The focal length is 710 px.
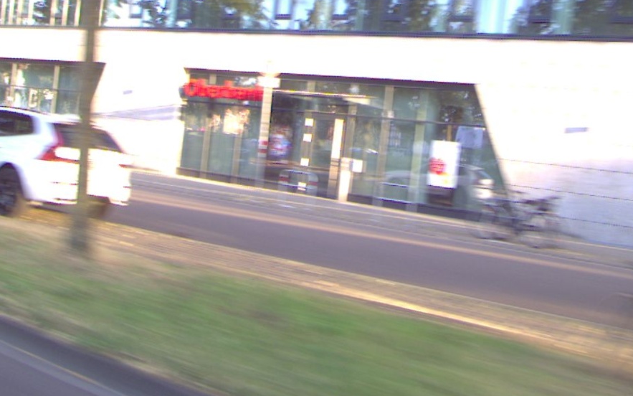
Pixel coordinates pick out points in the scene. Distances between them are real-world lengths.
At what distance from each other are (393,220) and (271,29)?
321 inches

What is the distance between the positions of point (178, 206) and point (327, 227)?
11.1ft

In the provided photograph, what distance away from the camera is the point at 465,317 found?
755 centimetres

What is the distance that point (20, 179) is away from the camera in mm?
10486

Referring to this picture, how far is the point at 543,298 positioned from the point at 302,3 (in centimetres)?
483

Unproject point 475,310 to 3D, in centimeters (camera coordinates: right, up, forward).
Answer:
(178, -122, 801)

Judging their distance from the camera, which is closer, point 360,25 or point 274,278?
point 274,278

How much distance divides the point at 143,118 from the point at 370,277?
1685 centimetres

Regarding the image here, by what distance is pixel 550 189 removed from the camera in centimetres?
1757

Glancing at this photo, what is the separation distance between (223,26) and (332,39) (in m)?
4.27

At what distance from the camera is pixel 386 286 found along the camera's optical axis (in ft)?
29.2

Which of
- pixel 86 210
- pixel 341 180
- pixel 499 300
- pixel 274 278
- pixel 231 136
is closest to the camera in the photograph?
pixel 86 210

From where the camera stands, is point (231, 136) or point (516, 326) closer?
point (516, 326)

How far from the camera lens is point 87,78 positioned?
23.5 ft

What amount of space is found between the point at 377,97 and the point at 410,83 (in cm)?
126

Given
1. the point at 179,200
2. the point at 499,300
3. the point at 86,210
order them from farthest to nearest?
the point at 179,200 > the point at 499,300 > the point at 86,210

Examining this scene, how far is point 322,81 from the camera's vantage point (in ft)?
68.9

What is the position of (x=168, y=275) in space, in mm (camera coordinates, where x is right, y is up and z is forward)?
(-1513, -754, 7227)

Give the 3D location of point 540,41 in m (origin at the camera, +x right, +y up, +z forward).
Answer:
(5.61, 3.77, 17.68)

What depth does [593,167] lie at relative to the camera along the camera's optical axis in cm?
1708

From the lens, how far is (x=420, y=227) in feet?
51.8

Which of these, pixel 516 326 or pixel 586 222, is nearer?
pixel 516 326

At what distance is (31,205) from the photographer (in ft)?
34.9
